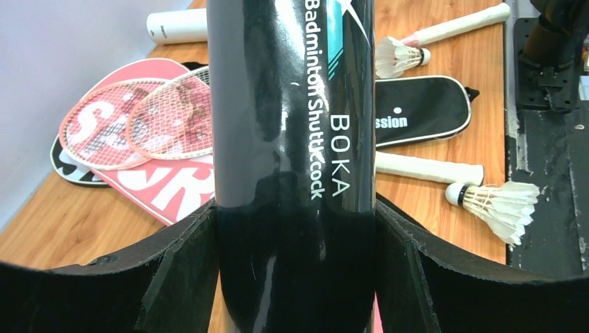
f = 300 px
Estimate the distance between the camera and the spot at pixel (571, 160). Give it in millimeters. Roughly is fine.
356
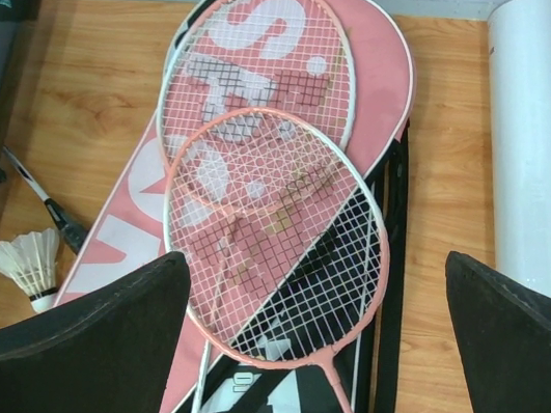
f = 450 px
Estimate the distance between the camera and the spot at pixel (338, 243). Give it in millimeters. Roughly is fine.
398
